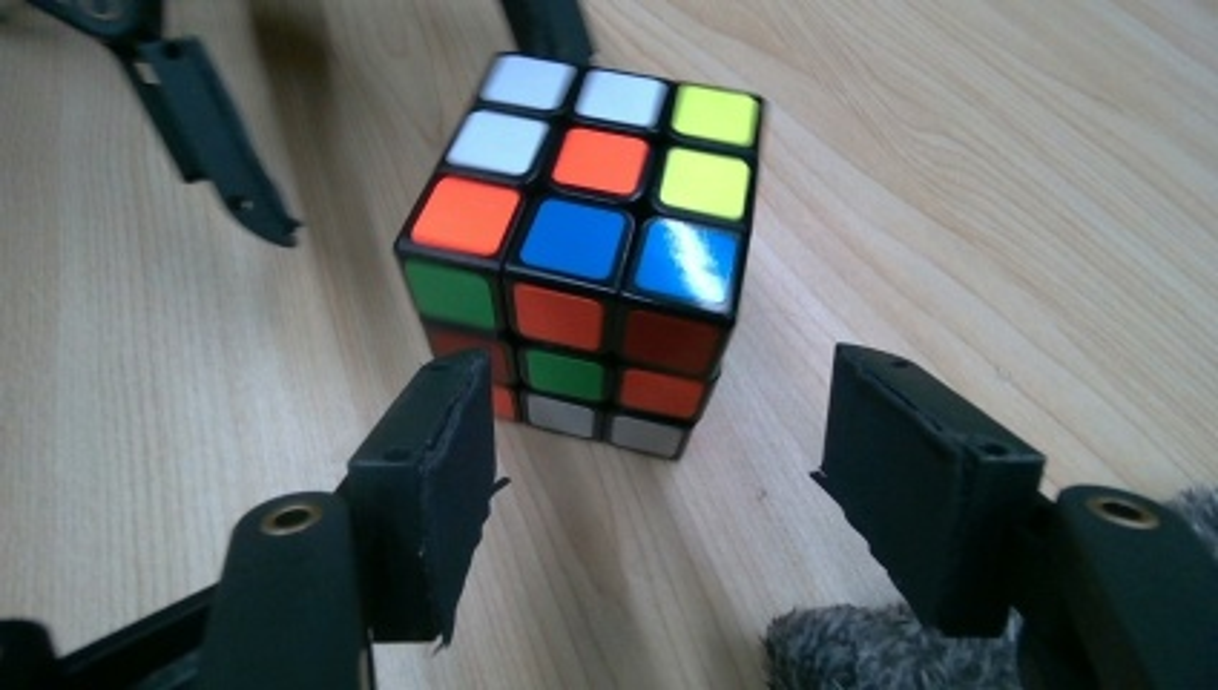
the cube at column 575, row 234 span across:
5 centimeters
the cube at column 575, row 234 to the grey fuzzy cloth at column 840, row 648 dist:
8 centimeters
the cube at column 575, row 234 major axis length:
7 centimeters
